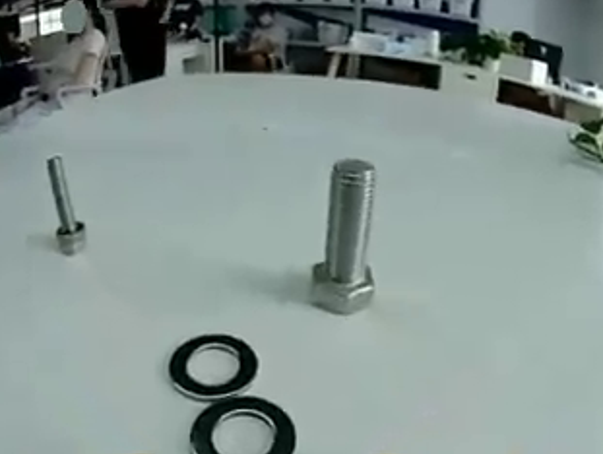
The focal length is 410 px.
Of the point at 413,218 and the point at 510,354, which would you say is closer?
the point at 510,354

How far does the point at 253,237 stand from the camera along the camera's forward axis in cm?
24.0

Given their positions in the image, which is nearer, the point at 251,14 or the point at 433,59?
the point at 433,59

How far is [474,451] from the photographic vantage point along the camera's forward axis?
0.117 m

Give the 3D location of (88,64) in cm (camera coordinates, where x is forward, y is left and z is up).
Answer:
(180.3, 106.2, 88.6)

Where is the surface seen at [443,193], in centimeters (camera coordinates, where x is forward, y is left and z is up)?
(32.9, -11.9, 3.1)

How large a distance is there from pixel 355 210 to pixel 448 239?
115 mm

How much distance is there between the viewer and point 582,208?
0.345m

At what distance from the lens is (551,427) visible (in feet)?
0.405

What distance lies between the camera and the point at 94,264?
8.06 inches

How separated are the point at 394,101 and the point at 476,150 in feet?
0.954

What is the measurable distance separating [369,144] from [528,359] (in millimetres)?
323

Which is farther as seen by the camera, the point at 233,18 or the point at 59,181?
the point at 233,18

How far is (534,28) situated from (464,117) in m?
3.983

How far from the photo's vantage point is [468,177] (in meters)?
0.374

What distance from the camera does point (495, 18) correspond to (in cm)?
351.5

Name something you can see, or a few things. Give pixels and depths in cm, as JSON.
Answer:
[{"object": "thick threaded stud", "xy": [346, 235], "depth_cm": 17.2}, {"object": "thinner bolt", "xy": [63, 204], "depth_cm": 20.7}]

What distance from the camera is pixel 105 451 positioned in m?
0.106
